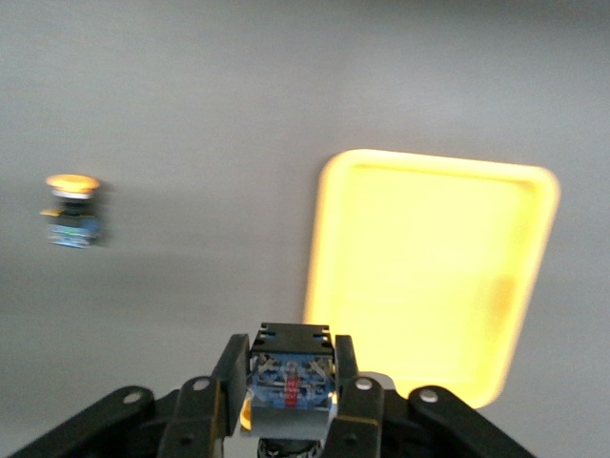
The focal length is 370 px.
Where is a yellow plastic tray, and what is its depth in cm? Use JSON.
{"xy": [426, 253], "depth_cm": 46.1}
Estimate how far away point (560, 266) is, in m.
0.474
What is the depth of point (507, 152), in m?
0.428
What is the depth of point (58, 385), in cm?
50.2
